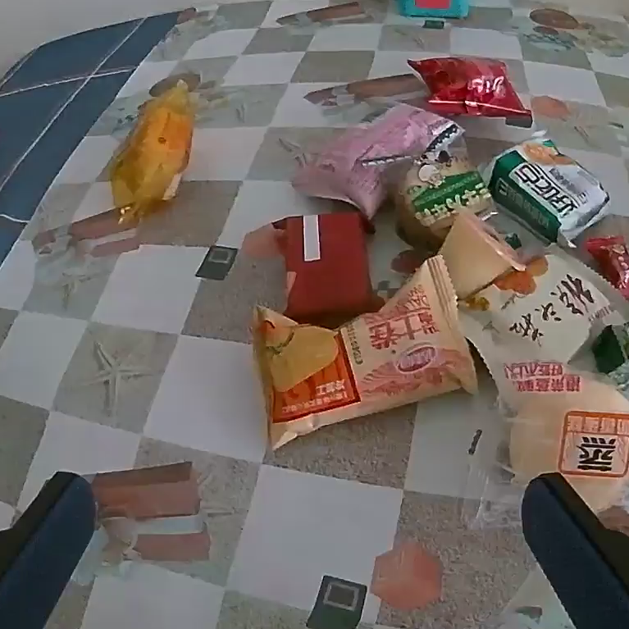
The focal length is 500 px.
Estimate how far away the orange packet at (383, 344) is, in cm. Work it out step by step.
Actual size: about 9.2 cm
Edges: (261, 379), (458, 323)
Apparent size = sqrt((458 - 261)^2 + (379 - 323)^2) = 205 px
Depth = focal length * actual size / apparent size = 500 * 9.2 / 205 = 22.4 cm
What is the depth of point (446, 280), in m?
0.230
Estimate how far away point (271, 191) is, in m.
0.321
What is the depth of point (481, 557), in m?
0.190
